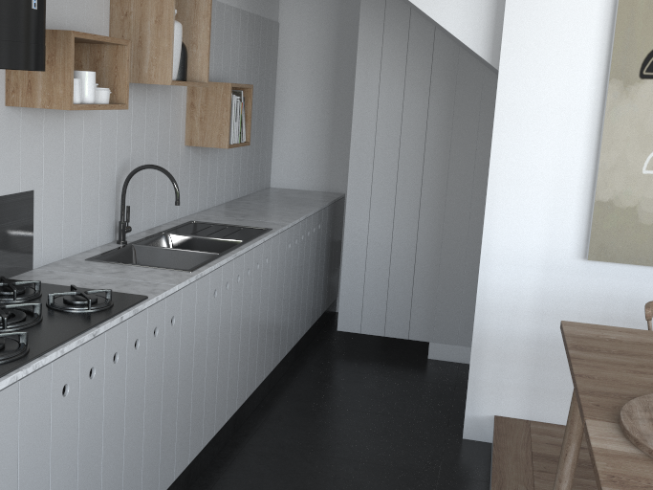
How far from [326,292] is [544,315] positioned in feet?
7.03

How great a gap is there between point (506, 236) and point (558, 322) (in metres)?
0.46

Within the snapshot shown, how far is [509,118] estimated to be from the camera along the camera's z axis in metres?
3.83

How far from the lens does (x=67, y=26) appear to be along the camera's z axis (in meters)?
3.17

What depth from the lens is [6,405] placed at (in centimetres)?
199

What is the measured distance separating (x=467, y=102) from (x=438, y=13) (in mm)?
1125

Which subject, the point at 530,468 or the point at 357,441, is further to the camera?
the point at 357,441

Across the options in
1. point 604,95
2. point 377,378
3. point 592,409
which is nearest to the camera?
point 592,409

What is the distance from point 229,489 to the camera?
3423 millimetres

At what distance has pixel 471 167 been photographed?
509cm

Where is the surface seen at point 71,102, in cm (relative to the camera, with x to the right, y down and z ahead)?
(-85, -47, 278)

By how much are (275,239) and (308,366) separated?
3.41 ft

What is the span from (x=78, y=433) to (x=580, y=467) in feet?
7.03

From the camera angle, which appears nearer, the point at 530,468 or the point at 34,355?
the point at 34,355

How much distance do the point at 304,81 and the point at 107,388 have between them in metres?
3.94

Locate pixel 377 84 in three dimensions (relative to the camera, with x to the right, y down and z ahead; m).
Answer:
(0.30, -0.97, 5.13)

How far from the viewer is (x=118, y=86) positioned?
10.5 ft

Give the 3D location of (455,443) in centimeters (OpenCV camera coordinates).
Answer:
(61, 94, 405)

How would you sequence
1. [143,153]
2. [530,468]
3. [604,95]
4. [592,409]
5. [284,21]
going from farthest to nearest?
[284,21] → [143,153] → [604,95] → [530,468] → [592,409]

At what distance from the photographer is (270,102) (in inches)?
238

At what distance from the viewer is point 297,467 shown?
3669mm

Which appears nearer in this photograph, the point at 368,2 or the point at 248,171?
the point at 368,2

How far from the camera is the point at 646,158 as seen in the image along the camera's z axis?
12.1ft
